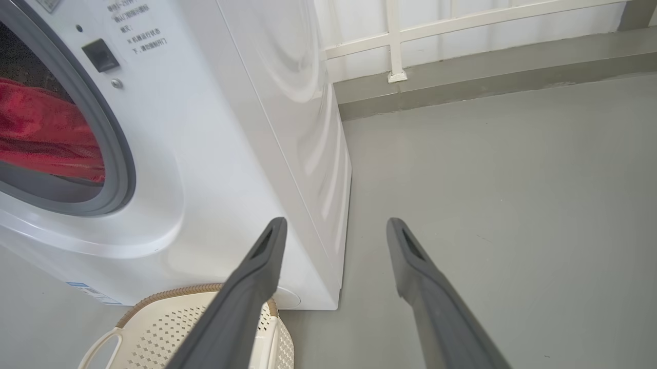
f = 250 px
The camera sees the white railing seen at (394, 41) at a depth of 85.7 centimeters.
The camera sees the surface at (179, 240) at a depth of 31.7 centimeters.
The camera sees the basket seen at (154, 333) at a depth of 42.4 centimeters.
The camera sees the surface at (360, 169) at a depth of 73.1 centimeters.
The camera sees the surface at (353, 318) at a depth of 43.4 centimeters.
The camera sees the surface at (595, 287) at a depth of 36.7 centimeters.
